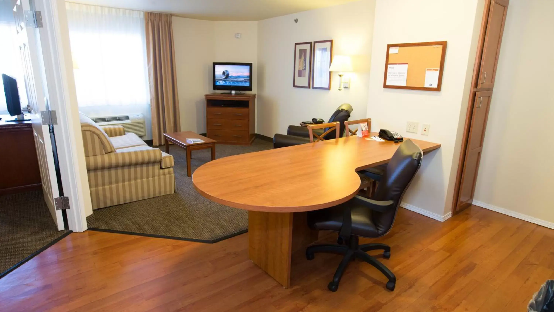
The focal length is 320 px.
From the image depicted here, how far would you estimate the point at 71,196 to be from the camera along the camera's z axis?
8.57 feet

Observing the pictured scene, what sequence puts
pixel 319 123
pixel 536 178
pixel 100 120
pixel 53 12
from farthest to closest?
pixel 100 120
pixel 319 123
pixel 536 178
pixel 53 12

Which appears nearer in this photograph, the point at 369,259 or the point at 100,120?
the point at 369,259

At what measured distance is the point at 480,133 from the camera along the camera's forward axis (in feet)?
10.5

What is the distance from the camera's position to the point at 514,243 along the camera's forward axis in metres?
2.70

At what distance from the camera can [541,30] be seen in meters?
2.84

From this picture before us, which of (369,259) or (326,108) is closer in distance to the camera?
(369,259)

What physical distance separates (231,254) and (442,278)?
1.52 metres

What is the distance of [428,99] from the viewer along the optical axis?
2967 millimetres

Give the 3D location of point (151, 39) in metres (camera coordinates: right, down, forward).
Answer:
(-2.12, -1.97, 5.34)

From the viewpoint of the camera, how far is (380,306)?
1.91 metres

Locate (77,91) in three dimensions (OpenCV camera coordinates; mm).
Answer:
(-3169, -1020, 4996)

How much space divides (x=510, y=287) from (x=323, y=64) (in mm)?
3668

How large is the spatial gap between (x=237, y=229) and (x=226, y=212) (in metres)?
0.39

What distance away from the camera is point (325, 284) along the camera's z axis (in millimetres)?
2104

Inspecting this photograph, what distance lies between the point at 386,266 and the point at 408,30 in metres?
2.16

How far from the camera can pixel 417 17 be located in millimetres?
2912

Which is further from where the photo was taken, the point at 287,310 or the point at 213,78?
the point at 213,78

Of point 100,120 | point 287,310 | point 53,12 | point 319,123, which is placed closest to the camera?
point 287,310

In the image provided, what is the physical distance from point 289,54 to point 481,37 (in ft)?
10.8

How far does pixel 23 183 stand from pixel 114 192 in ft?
3.93

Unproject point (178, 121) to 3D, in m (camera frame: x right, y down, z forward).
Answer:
(-1.85, -0.64, 5.88)

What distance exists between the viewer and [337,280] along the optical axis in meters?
2.03
